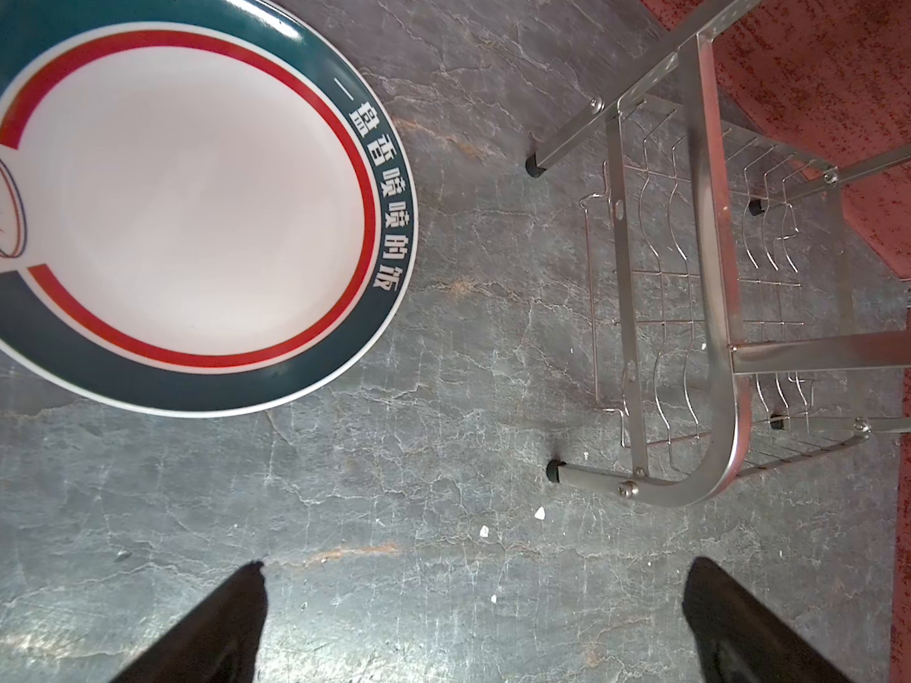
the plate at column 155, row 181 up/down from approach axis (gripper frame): 2.4 inches up.
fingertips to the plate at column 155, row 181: 8.7 inches.
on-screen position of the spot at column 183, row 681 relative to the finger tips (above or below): Below.
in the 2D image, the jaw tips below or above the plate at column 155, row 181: Below.
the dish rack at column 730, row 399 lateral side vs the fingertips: Right.
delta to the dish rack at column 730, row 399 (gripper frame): 4.7 inches to the right, 0.9 inches down and 4.1 inches forward.
